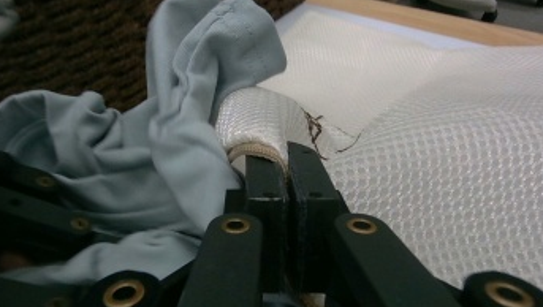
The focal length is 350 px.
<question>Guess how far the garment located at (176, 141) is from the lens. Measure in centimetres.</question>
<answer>11.1 centimetres</answer>
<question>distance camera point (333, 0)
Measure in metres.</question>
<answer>0.437 metres</answer>
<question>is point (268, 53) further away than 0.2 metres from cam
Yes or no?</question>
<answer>no</answer>
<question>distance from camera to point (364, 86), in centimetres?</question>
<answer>29.4 centimetres</answer>
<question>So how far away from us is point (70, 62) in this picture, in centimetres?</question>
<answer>21.7 centimetres</answer>
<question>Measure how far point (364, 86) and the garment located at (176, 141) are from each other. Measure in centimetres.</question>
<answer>21.9 centimetres</answer>
